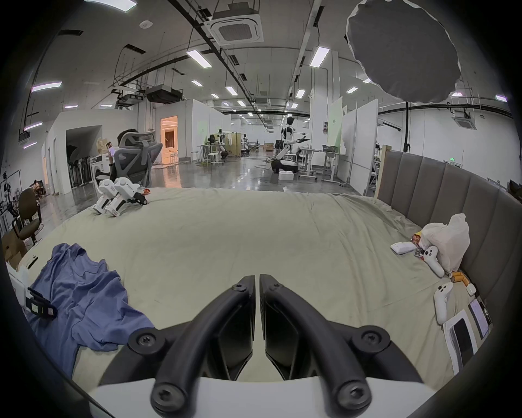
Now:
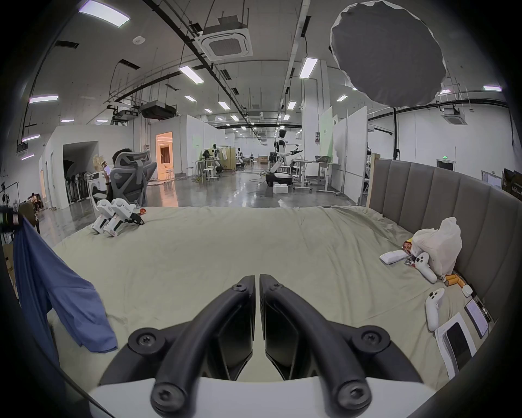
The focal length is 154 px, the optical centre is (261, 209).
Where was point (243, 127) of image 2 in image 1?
[250, 114]
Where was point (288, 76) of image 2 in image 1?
[298, 65]
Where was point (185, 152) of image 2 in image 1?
[190, 137]
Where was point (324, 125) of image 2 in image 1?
[333, 115]
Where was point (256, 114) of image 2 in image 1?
[264, 101]
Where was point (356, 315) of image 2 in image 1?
[371, 302]
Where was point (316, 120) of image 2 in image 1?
[325, 110]
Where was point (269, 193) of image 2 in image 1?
[274, 179]
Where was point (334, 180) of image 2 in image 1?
[340, 171]
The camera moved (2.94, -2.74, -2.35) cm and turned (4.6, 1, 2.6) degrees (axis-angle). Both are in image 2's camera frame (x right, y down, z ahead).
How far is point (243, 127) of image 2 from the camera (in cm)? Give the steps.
Same point in image 1: (250, 114)
Lens distortion: too large to triangulate
Estimated depth ≈ 647.6 cm
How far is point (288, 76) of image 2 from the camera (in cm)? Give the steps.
Same point in image 1: (298, 65)
Lens distortion: too large to triangulate
Estimated depth ≈ 443.8 cm
